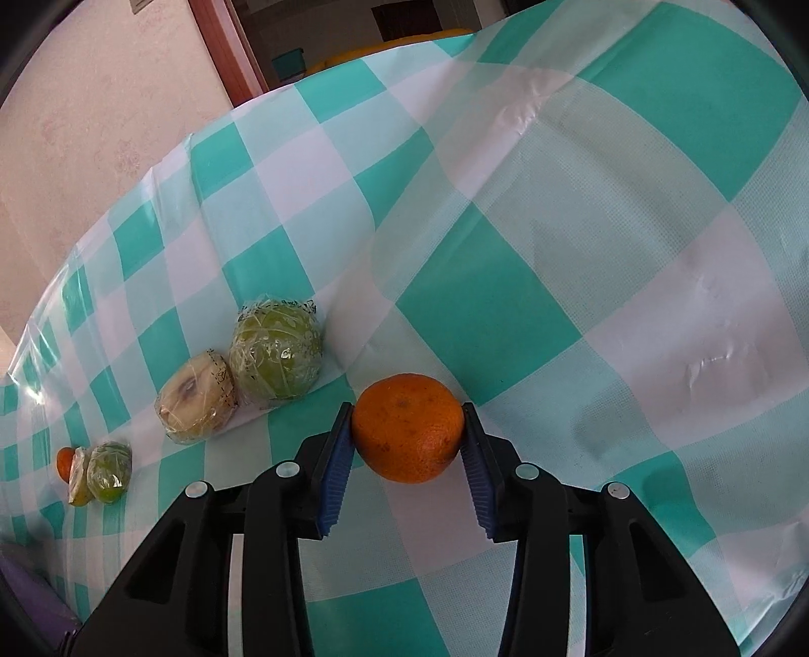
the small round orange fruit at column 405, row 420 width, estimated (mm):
39
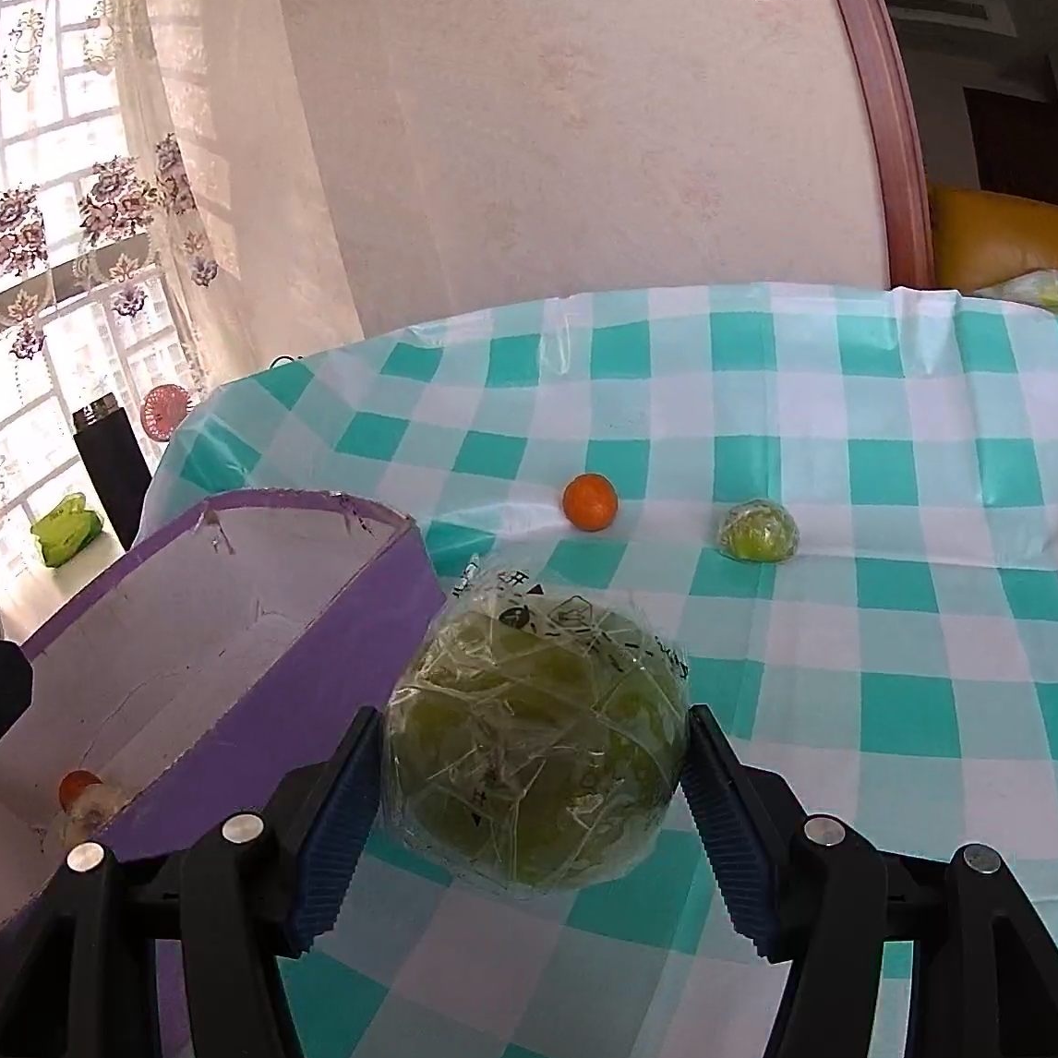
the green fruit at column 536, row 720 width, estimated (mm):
54
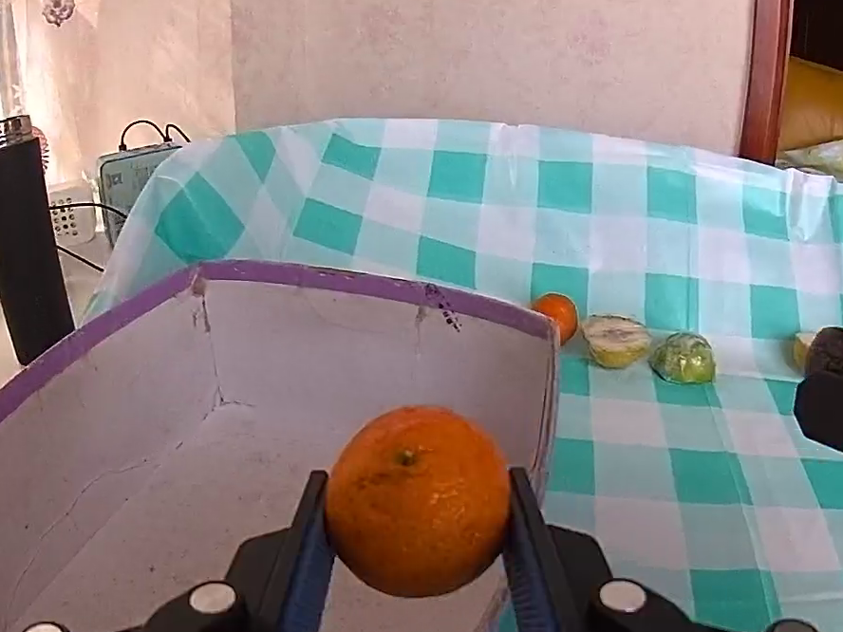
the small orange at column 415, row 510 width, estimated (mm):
33
